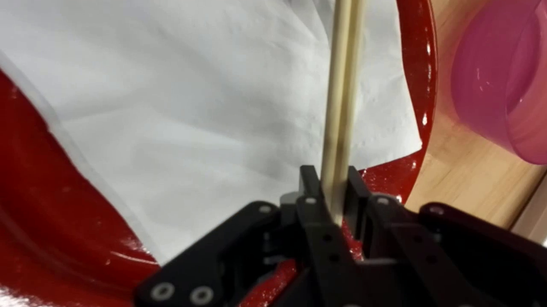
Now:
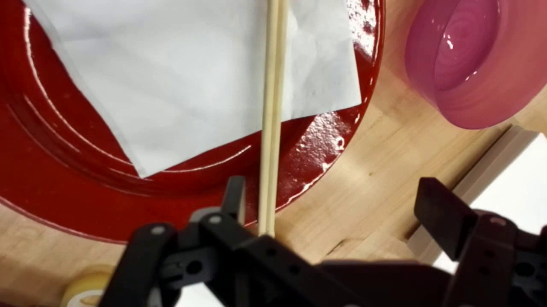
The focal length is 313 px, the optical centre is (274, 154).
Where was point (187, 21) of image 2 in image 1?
[213, 79]
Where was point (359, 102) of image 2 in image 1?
[418, 148]
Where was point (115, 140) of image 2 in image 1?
[132, 232]
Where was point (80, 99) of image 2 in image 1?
[85, 190]
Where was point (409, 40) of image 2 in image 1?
[456, 72]
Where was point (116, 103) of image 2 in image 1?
[131, 188]
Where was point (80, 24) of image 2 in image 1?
[83, 98]
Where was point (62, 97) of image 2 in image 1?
[62, 191]
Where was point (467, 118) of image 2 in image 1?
[535, 150]
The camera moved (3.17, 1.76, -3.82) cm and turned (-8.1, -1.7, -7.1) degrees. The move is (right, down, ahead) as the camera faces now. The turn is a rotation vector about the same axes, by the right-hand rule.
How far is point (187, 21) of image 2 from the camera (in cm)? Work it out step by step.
Same point in image 1: (213, 79)
Lens distortion: small
With the camera's turn undone = (213, 79) rotated by (8.1, 1.7, 7.1) degrees = (233, 24)
Disparity in x = 233 - 187 = 46 px
Pixels from centre = 233 - 274 = -41 px
Depth = (focal length × move right - pixels from centre × move ahead) / disparity = (313 × 3.17 - (-41) × (-3.82)) / 46 = (992.21 - 156.62) / 46 = 835.59 / 46 = 18.2 cm
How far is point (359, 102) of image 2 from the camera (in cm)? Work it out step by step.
Same point in image 1: (418, 148)
Lens distortion: small
With the camera's turn undone = (418, 148) rotated by (8.1, 1.7, 7.1) degrees = (433, 122)
Disparity in x = 433 - 359 = 74 px
Pixels from centre = 433 - 274 = 159 px
Depth = (focal length × move right - pixels from centre × move ahead) / disparity = (313 × 3.17 - 159 × (-3.82)) / 74 = (992.21 - (-607.38)) / 74 = 1599.59 / 74 = 21.6 cm
